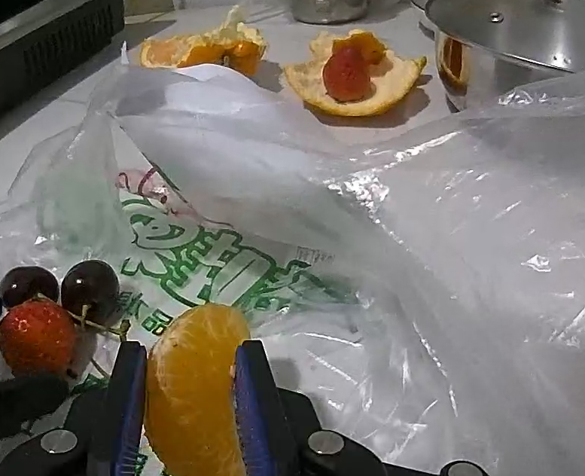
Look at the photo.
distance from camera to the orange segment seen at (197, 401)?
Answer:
Close to 0.111 meters.
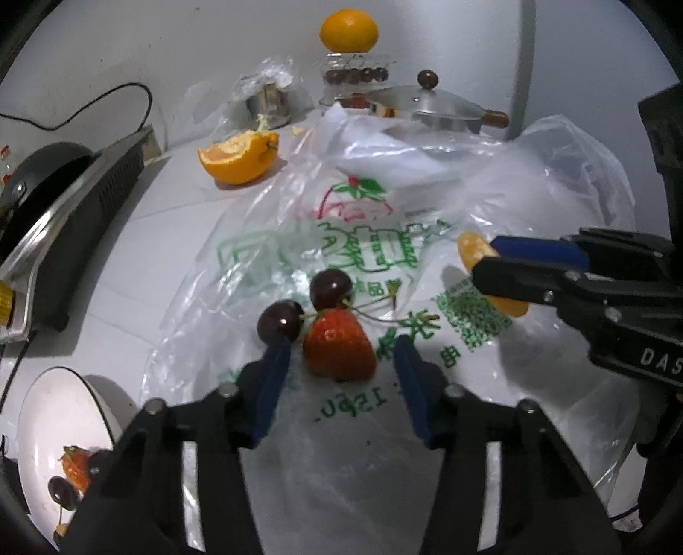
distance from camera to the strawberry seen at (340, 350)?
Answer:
Close to 0.118 meters.
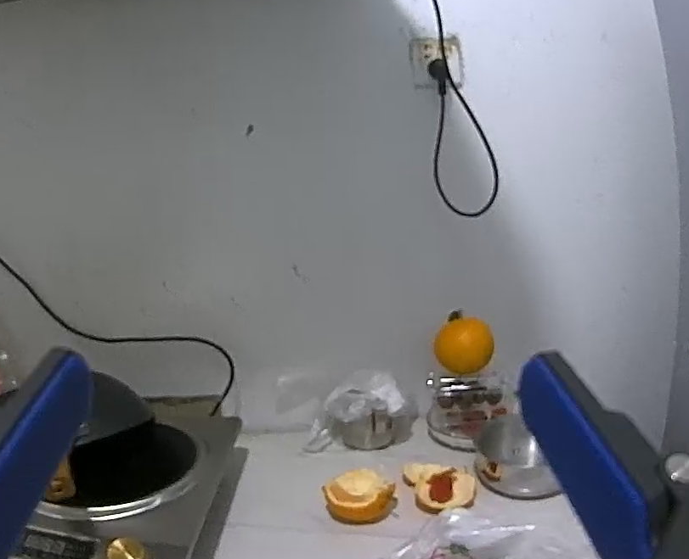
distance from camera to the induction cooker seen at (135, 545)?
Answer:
Close to 0.441 meters.
